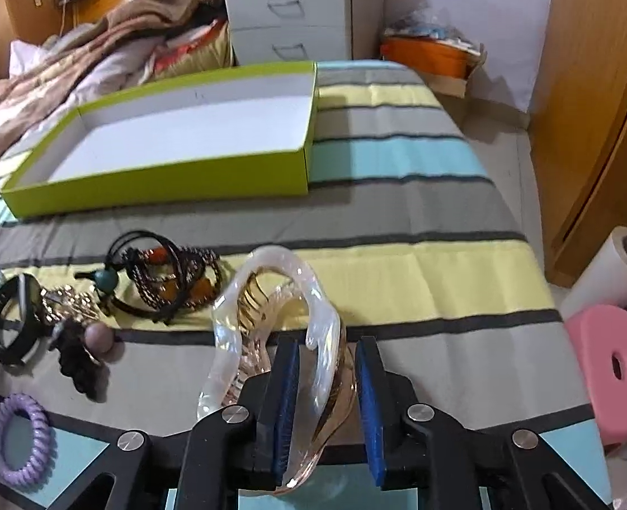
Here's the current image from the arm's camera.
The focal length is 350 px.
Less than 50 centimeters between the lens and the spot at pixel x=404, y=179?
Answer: yes
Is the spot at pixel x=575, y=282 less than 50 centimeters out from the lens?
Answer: no
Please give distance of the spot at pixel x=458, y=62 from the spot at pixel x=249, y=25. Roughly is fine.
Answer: about 68 centimeters
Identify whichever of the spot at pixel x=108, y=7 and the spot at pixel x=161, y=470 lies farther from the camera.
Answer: the spot at pixel x=108, y=7
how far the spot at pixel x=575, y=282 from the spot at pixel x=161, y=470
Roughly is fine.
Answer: about 91 centimeters
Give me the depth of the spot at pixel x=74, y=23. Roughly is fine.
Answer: about 140 centimeters
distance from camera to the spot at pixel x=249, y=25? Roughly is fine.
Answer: about 86 centimeters
